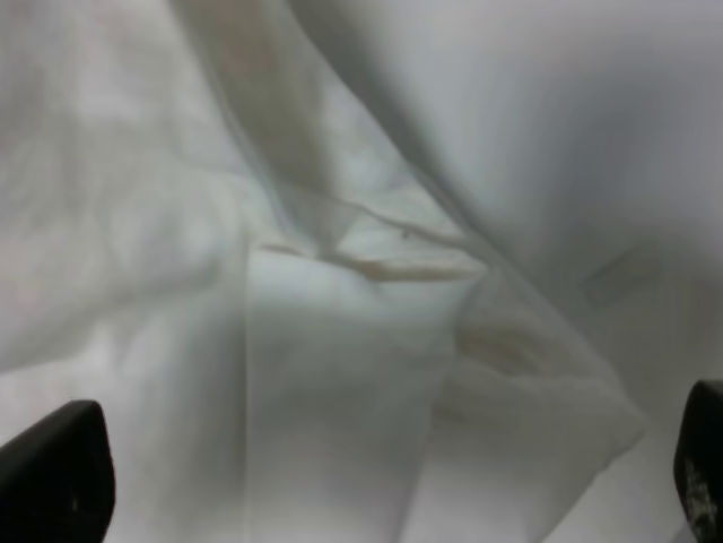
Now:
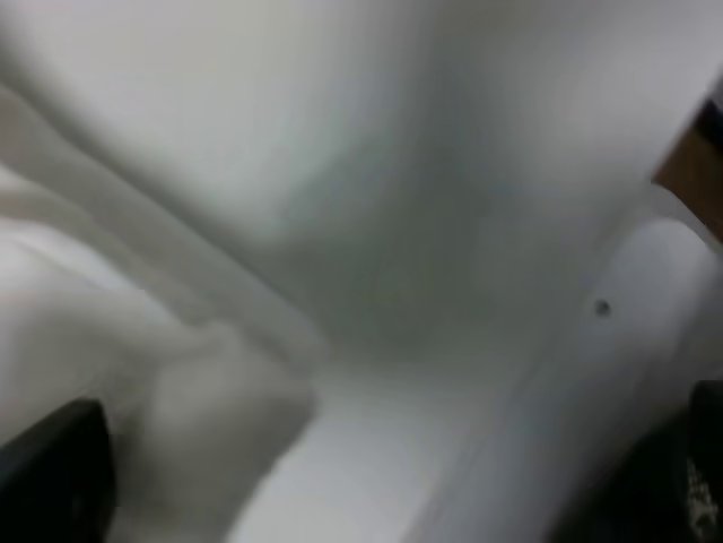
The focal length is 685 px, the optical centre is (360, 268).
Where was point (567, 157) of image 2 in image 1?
out of view
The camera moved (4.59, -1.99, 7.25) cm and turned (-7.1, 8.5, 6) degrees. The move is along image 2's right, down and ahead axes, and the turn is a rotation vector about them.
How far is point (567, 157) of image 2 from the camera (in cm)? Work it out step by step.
Match in image 1: out of view, so can't triangulate
Depth by eye ≈ 18.6 cm
